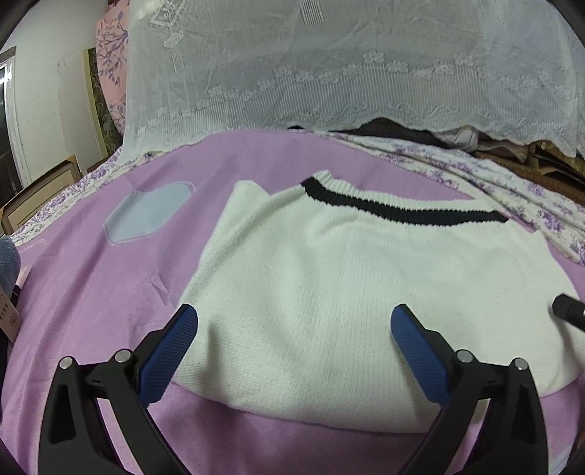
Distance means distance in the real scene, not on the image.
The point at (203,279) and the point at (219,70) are 67 centimeters apart.
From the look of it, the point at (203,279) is 15 centimeters from the camera.
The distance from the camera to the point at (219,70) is 53 centimeters.
